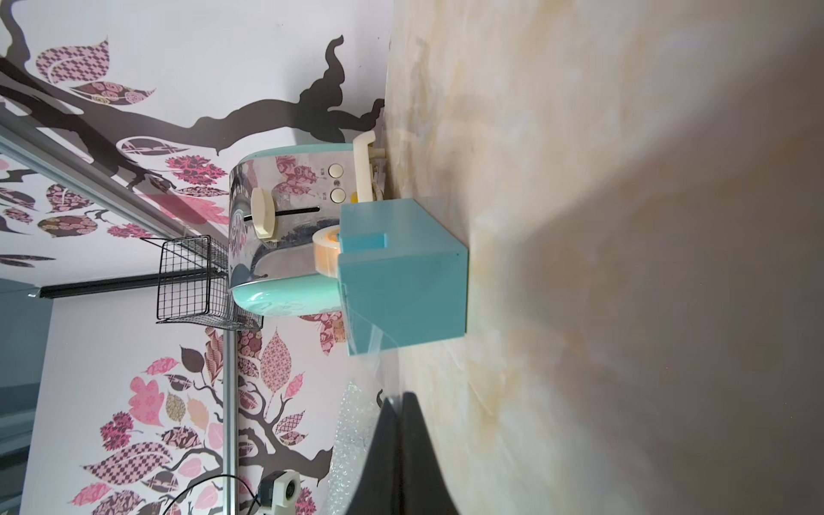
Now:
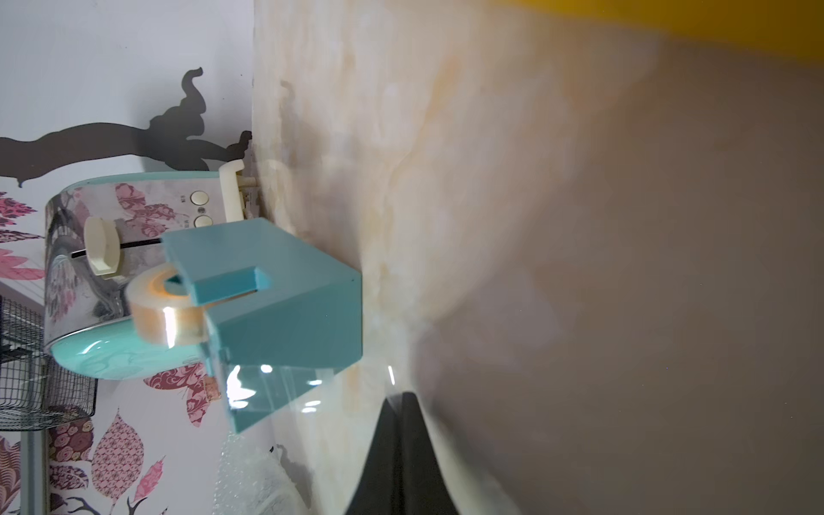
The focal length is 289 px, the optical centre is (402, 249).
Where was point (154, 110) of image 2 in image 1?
[303, 84]
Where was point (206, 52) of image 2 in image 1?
[347, 17]
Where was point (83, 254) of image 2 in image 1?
[250, 219]
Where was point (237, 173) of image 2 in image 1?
[369, 145]
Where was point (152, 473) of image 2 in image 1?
[296, 381]
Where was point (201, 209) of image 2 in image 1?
[336, 182]
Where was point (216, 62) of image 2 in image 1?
[356, 27]
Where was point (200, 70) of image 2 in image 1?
[341, 38]
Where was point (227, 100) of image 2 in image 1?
[364, 68]
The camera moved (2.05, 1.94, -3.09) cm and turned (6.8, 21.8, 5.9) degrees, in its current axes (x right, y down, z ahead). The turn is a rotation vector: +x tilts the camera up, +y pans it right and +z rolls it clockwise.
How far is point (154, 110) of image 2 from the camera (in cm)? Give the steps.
Same point in image 1: (303, 84)
Lens distortion: small, but non-square pixels can throw off triangulation
Depth ≈ 33.8 cm
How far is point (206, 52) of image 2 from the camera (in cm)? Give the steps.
Same point in image 1: (347, 17)
Lens distortion: small, but non-square pixels can throw off triangulation
Depth ≈ 30.4 cm
